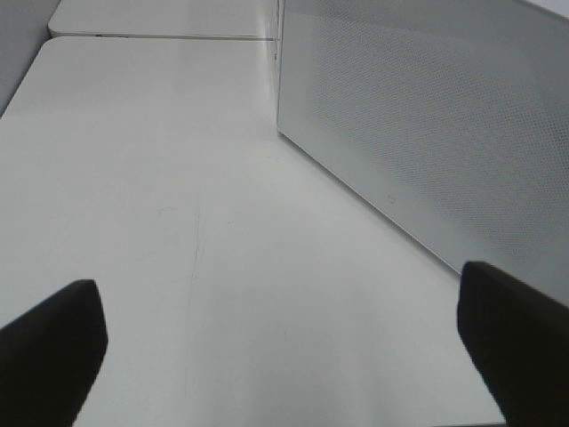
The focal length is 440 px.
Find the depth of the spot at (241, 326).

Roughly 38.3 cm

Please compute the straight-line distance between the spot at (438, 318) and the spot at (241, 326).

Roughly 17.7 cm

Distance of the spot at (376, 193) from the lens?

Roughly 46.0 cm

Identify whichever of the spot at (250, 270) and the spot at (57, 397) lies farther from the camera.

The spot at (250, 270)

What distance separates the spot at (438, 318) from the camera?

Roughly 39.8 cm

